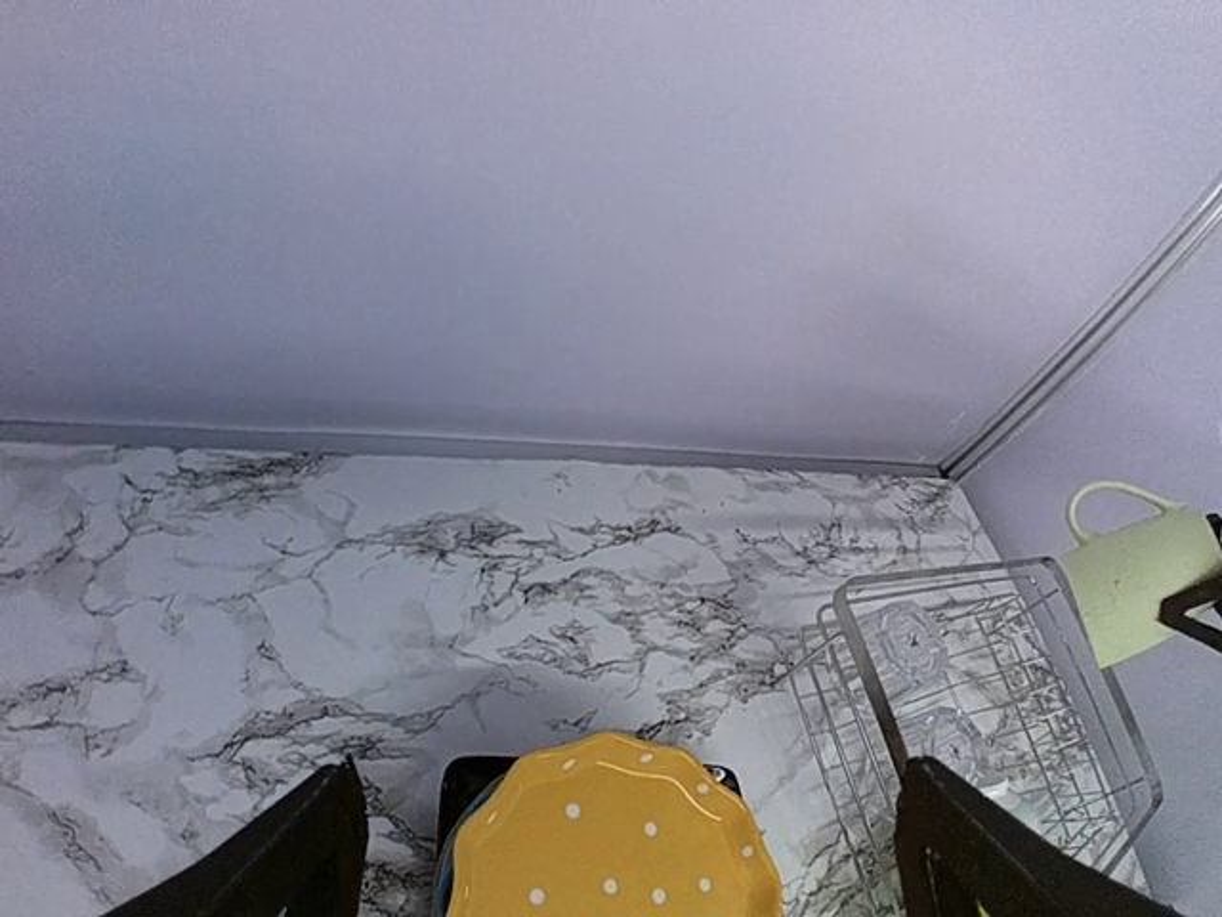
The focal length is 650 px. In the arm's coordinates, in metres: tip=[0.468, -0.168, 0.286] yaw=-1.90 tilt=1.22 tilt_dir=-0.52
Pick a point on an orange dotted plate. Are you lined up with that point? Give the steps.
Orange dotted plate: pixel (608, 822)
Going straight down, the gripper lands at: (397, 897)
Offset right in the image ≈ 0.095 m
Offset up in the image ≈ 0.048 m
Image right, in the arm's axes = (cos(yaw), sin(yaw)) = (cos(-1.90), sin(-1.90)) = (-0.323, -0.946)
Image up, in the arm's axes = (-sin(yaw), cos(yaw)) = (0.946, -0.323)
Move = offset right * image right + offset up * image up = 0.095 * (-0.323, -0.946) + 0.048 * (0.946, -0.323) = (0.015, -0.105) m
New position = tip + move = (0.468, -0.168) + (0.015, -0.105) = (0.483, -0.273) m
Distance to move = sqrt(0.015^2 + (-0.105)^2) = 0.106 m
Lined up (within 0.02 m)? 0.106 >= 0.02, so no
